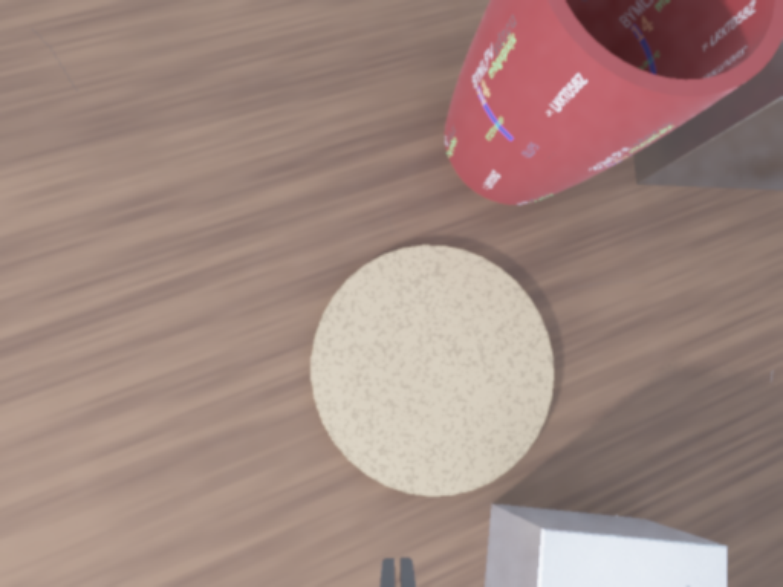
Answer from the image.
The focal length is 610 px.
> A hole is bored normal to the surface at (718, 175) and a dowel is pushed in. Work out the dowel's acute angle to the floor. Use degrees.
~0°
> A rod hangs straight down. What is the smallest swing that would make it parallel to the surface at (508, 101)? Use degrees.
~2°
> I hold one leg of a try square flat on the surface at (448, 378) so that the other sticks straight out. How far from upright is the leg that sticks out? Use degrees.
~0°
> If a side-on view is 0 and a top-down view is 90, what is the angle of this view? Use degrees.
~76°
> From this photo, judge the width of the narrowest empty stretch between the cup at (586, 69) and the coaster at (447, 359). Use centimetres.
~2.4 cm
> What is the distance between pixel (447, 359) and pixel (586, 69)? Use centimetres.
~11.2 cm
